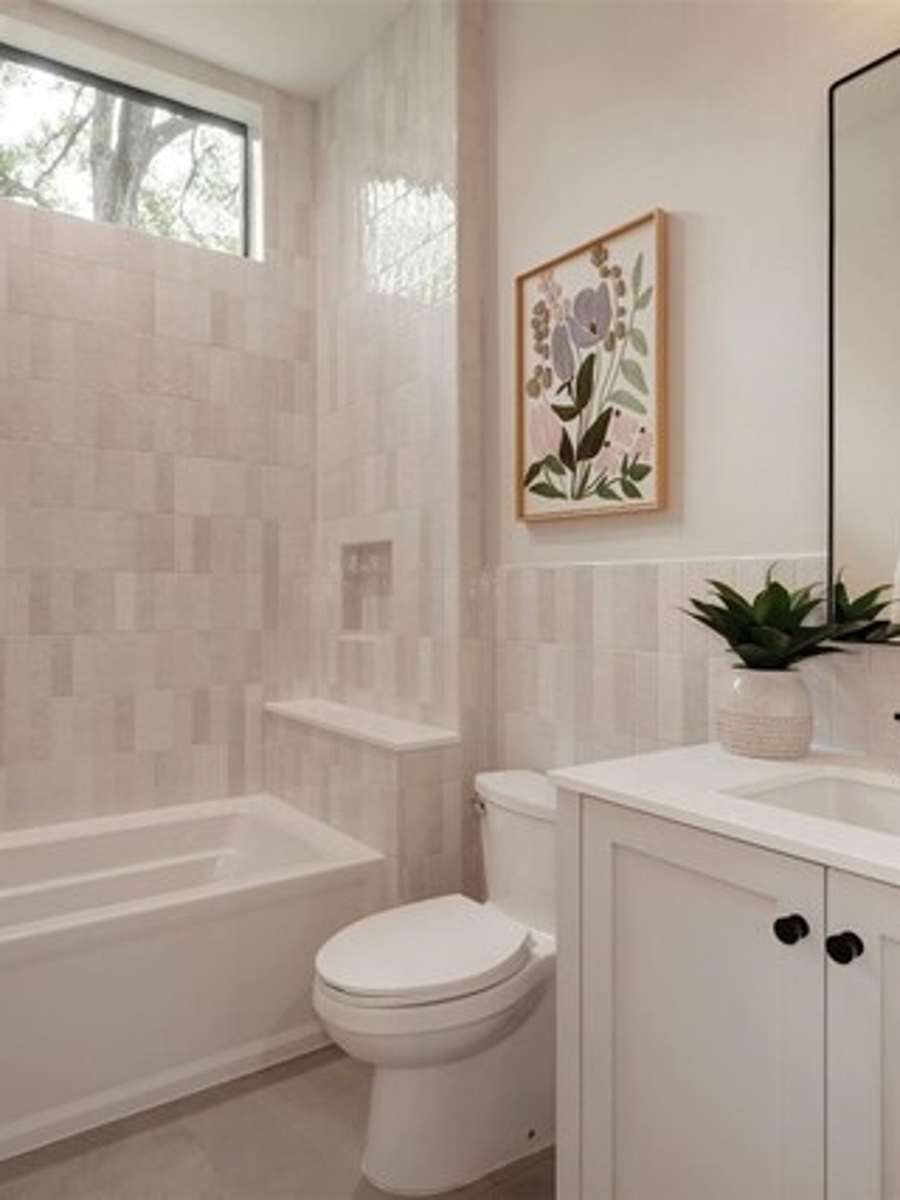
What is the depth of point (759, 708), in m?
1.46
